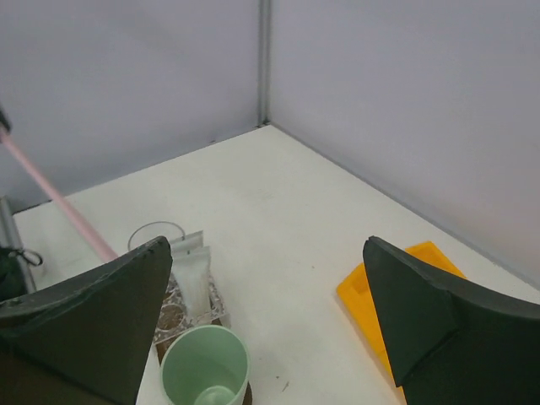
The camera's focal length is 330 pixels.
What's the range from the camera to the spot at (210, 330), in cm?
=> The camera is 35.0 centimeters from the spot at (210, 330).
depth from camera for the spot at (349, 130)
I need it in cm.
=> About 82.4 centimeters from the camera.
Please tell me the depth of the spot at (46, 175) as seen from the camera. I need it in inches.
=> Looks like 30.3 inches.
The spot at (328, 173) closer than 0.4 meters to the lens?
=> no
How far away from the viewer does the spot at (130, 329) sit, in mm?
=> Its depth is about 105 millimeters.
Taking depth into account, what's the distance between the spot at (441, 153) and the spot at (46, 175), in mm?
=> I get 883 millimeters.
